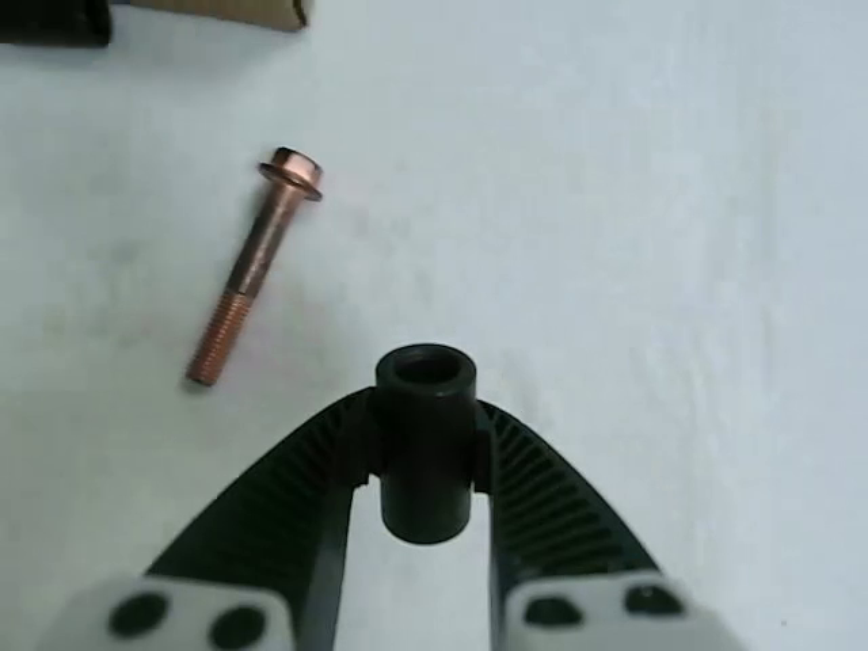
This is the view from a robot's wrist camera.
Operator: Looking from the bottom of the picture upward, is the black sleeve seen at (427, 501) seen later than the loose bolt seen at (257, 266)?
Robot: No.
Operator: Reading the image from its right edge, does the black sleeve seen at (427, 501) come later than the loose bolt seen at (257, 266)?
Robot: No.
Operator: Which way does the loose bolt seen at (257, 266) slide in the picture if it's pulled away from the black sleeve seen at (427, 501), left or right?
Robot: Left.
